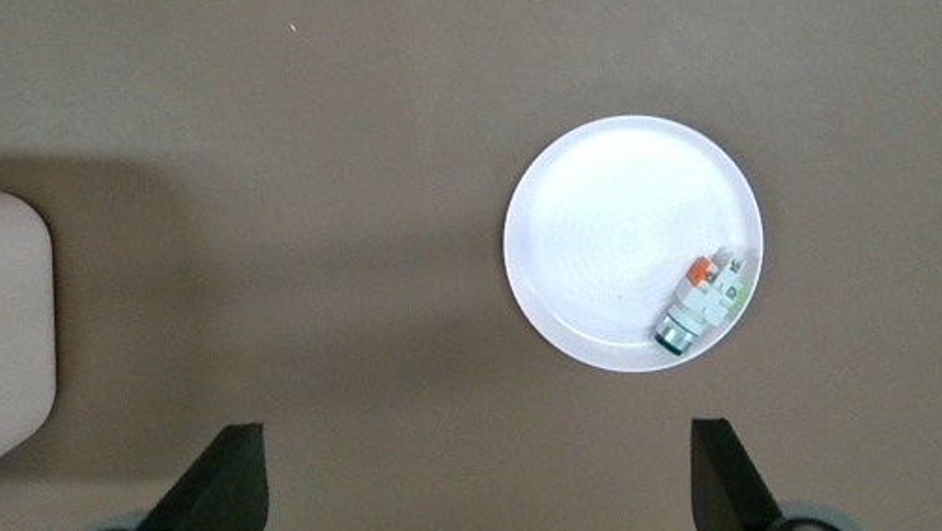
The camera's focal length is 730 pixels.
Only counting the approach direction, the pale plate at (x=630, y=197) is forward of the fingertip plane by 0.366 m.
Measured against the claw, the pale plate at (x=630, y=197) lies right.
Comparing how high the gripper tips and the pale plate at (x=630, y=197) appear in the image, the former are lower.
